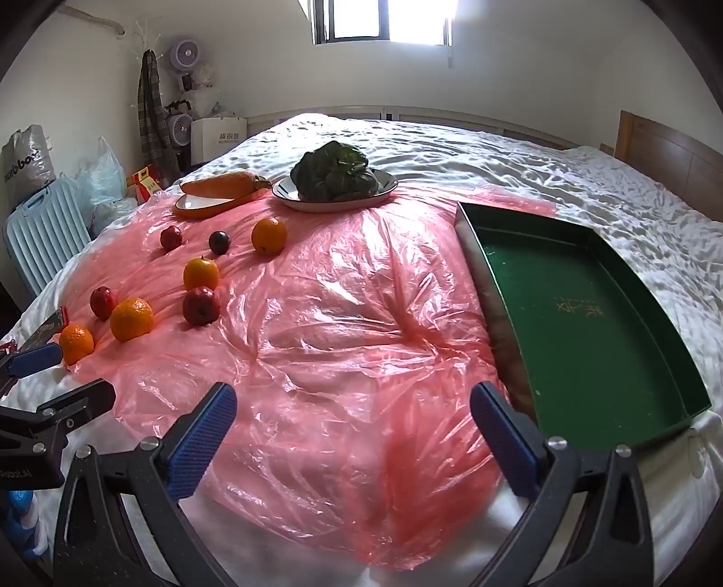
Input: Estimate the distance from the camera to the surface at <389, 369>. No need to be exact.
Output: ~156 mm
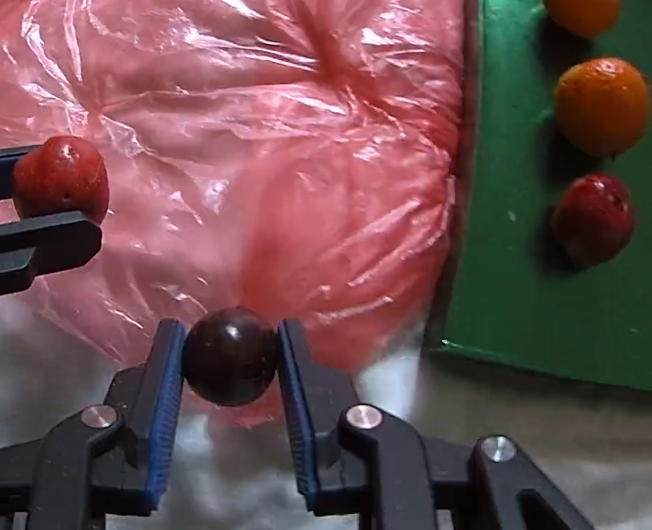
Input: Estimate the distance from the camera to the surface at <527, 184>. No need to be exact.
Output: ~175 mm
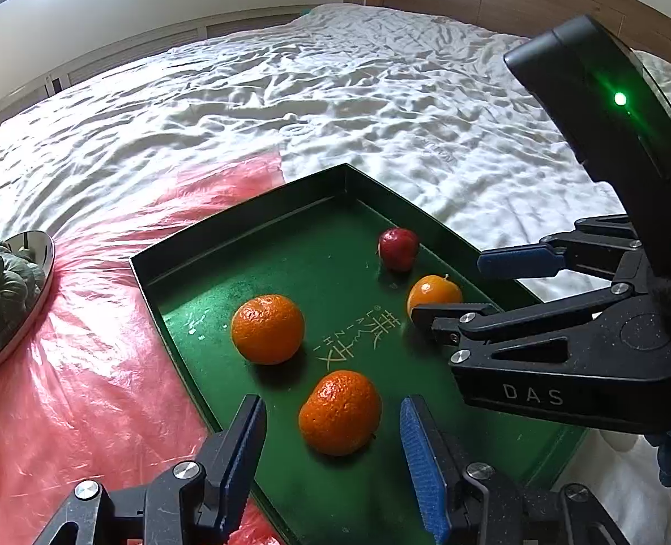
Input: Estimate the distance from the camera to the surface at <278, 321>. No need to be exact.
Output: ~196 mm
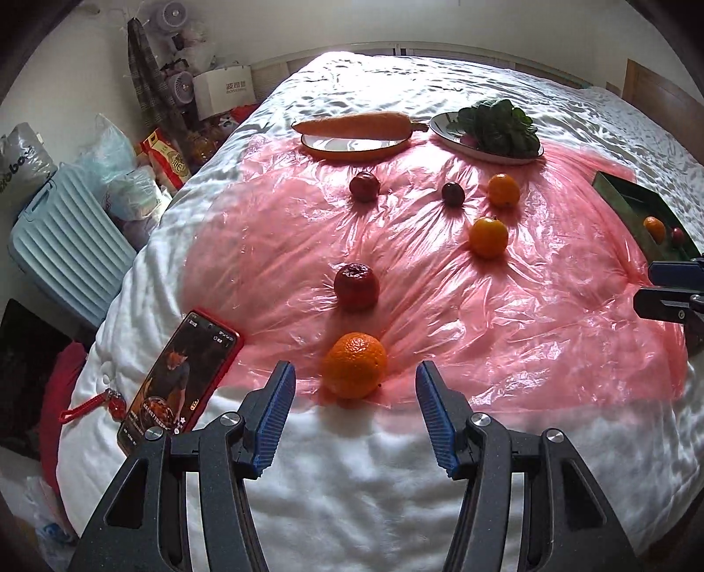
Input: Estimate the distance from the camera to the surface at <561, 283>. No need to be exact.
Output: ~182 mm
